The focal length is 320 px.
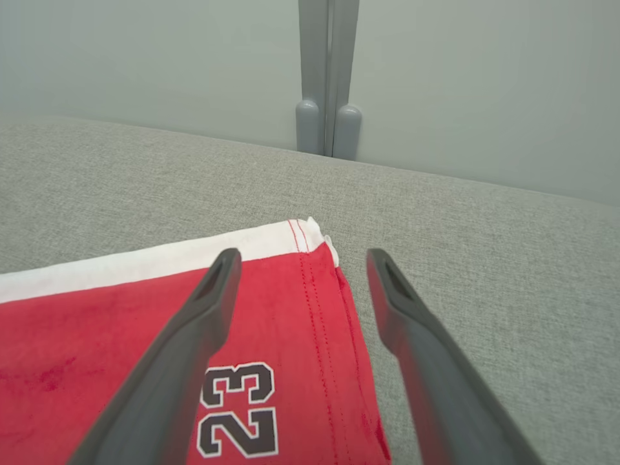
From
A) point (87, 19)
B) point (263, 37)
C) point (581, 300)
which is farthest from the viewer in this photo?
point (87, 19)

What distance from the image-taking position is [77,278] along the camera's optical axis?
16.6cm

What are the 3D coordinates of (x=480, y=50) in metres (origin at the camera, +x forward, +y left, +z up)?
(0.391, -0.206, 0.221)

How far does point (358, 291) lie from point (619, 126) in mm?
469

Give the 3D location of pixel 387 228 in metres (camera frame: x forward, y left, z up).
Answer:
(0.215, -0.051, 0.003)

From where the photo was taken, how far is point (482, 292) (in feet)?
0.612

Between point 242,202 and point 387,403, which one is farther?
point 242,202

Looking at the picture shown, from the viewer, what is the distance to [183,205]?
21.9 centimetres

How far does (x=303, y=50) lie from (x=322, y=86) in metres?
0.060

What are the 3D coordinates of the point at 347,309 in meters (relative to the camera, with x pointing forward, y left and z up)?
(0.169, -0.019, -0.040)

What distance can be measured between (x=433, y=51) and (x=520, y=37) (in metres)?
0.094

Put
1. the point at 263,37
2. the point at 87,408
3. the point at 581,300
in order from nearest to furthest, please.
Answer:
the point at 87,408
the point at 581,300
the point at 263,37

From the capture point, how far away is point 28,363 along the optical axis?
13.1 centimetres

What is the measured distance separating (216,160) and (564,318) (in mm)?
251

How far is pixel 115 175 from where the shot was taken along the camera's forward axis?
23.7 cm

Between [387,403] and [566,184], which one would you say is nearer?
[387,403]

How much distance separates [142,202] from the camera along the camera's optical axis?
220 millimetres

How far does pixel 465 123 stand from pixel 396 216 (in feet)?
1.087

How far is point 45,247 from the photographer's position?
0.633ft

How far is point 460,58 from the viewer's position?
1.324 feet

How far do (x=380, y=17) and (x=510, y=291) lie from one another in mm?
362

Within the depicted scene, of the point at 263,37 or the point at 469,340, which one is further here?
the point at 263,37

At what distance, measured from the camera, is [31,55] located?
578 millimetres
